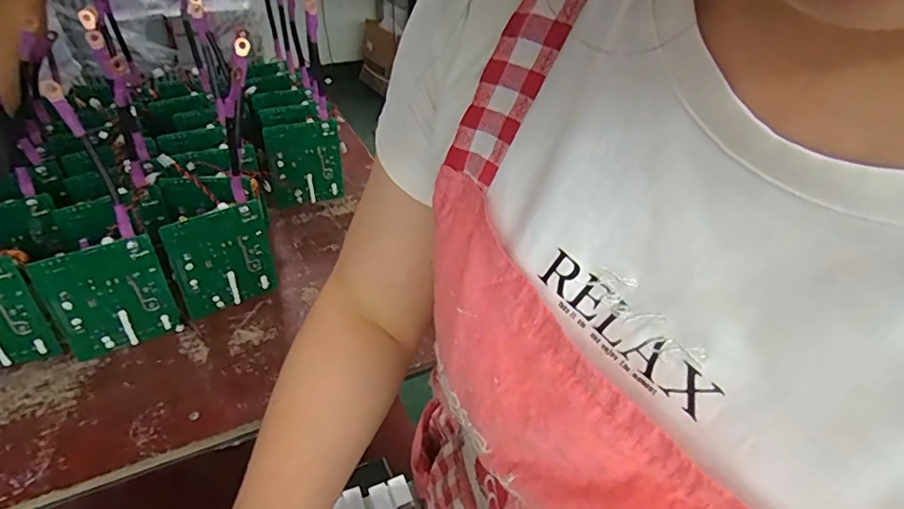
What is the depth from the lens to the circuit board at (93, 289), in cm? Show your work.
Edge pixels: (50, 315), (165, 276)
Real size across the line of sight: about 14.6 cm
Size in the image = sqrt((165 - 50)^2 + (315 - 276)^2) = 121 px
Focal length: about 520 px
Distance from the camera = focal length * real size / size in the image = 520 * 14.6 / 121 = 62.7 cm
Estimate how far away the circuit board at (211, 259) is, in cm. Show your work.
Edge pixels: (172, 275), (269, 242)
Real size across the line of sight: about 13.7 cm
Size in the image = sqrt((269 - 172)^2 + (275 - 242)^2) = 102 px
Distance from the camera = focal length * real size / size in the image = 520 * 13.7 / 102 = 69.8 cm
